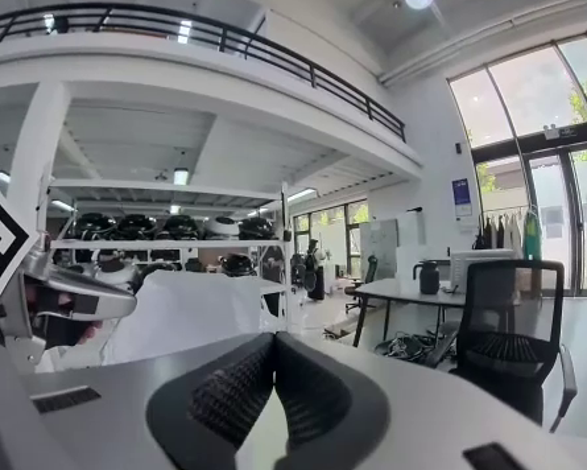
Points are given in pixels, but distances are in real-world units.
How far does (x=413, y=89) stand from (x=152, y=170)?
718.7 centimetres

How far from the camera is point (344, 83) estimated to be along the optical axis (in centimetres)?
343.2

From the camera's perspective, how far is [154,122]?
2.25m

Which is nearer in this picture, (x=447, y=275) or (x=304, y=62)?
(x=304, y=62)

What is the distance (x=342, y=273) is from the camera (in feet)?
23.43

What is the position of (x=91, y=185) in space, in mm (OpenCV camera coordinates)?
(-1734, -422, 1206)

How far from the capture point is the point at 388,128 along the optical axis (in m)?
4.49

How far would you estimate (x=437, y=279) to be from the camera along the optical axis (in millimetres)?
1540

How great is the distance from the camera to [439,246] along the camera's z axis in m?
4.35

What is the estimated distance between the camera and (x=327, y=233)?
7684 mm

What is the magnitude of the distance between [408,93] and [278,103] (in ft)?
16.27

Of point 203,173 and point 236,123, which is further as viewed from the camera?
point 203,173

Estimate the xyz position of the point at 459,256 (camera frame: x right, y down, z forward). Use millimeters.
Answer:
(1396, 189, 1435)

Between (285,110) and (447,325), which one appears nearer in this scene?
(447,325)

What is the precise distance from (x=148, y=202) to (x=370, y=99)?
4.84 meters

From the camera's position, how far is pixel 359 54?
13.341 feet

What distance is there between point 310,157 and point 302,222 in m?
4.14

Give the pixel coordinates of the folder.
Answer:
[256,454]
